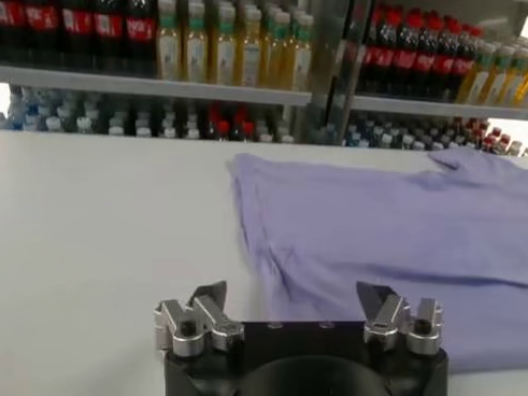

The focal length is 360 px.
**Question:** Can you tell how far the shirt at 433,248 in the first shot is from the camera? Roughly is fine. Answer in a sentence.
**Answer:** The camera is 36 centimetres from the shirt at 433,248 in the first shot.

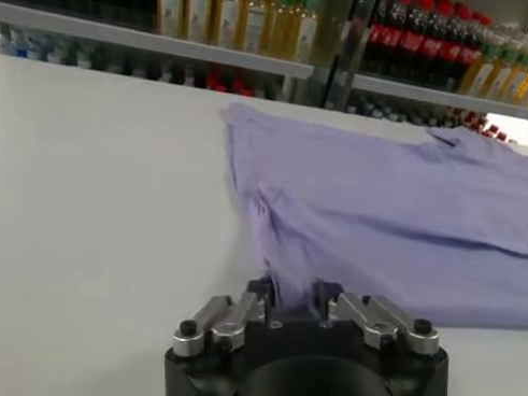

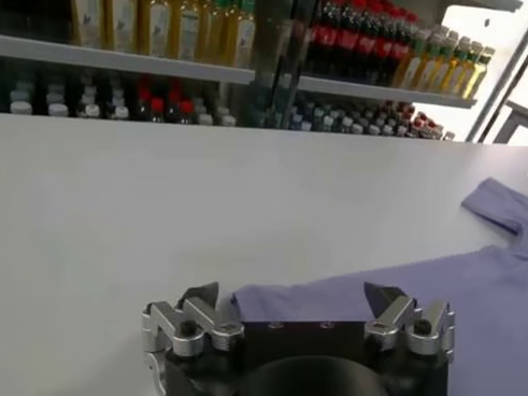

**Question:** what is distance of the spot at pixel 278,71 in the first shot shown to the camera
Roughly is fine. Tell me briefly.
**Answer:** Around 101 centimetres.

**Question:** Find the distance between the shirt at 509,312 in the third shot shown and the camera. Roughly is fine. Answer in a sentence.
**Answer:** That's 27 centimetres.

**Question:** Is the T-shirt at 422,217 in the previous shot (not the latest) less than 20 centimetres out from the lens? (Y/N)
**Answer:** N

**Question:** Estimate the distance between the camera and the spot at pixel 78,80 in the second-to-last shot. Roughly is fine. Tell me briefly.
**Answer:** Looks like 41 centimetres.

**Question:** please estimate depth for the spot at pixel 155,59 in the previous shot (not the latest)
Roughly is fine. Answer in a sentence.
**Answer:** The depth is 112 centimetres.

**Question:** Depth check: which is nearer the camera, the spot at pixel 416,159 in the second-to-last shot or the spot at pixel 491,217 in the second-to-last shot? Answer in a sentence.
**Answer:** That would be the spot at pixel 491,217 in the second-to-last shot.

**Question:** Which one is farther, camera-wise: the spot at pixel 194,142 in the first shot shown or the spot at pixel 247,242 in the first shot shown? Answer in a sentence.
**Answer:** The spot at pixel 194,142 in the first shot shown is further.

